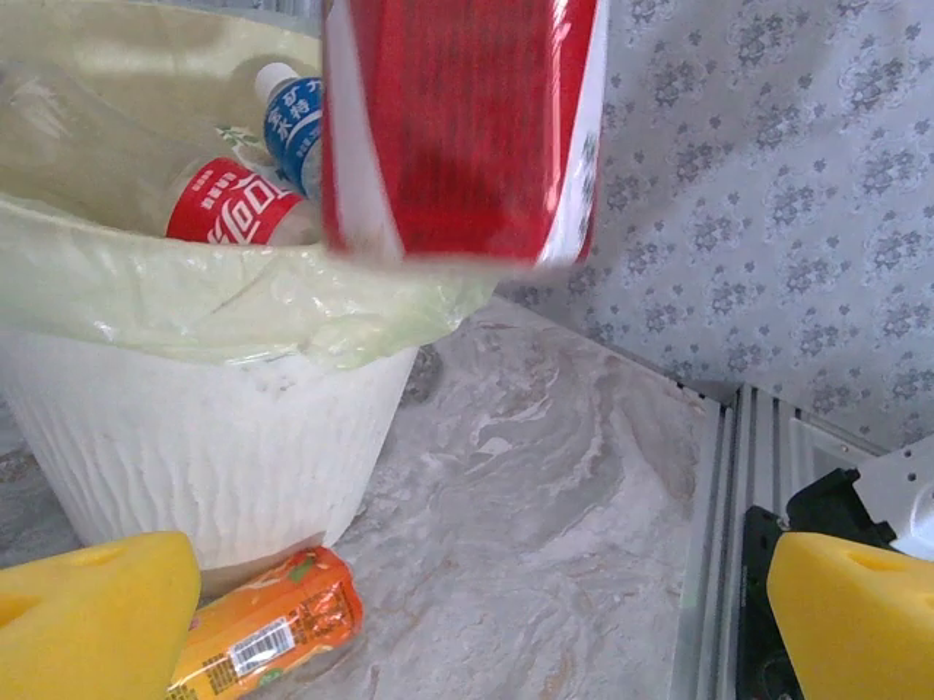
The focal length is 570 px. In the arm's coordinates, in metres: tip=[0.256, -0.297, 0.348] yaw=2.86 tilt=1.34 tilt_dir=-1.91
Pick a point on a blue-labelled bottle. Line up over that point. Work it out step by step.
Blue-labelled bottle: at (294, 98)
Spot straight below the gripper: below the image
Error right in the image: about -0.104 m
Error up in the image: about 0.307 m
Image right, in the arm's axes = (cos(yaw), sin(yaw)) = (cos(2.86), sin(2.86)) = (-0.961, 0.278)
Image up, in the arm's axes = (-sin(yaw), cos(yaw)) = (-0.278, -0.961)
Move = error right * image right + error up * image up = -0.104 * (-0.961, 0.278) + 0.307 * (-0.278, -0.961) = (0.015, -0.324) m
Target = tip + move = (0.256, -0.297) + (0.015, -0.324) = (0.271, -0.621) m
Distance to move = sqrt(0.015^2 + (-0.324)^2) = 0.324 m
Lined up to begin with (within 0.02 m)? 0.324 >= 0.02, so no
